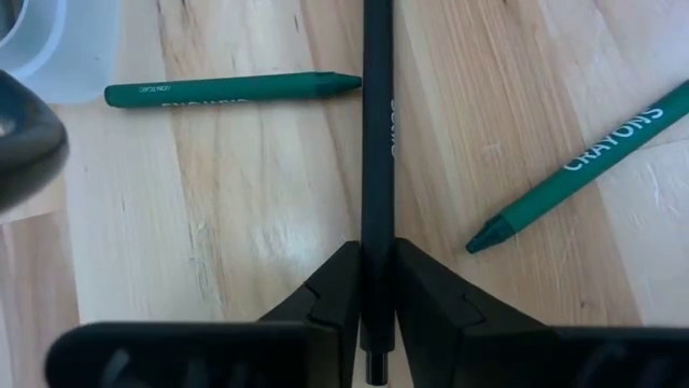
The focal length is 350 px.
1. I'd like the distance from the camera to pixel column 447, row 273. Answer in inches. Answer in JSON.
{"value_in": 3.2}
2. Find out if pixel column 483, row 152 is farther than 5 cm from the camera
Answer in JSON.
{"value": true}
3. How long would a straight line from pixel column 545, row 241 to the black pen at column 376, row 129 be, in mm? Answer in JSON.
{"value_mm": 53}
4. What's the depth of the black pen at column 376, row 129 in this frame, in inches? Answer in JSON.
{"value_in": 3.5}
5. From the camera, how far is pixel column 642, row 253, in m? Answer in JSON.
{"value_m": 0.089}
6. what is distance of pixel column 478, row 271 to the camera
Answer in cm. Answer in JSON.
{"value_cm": 9.2}
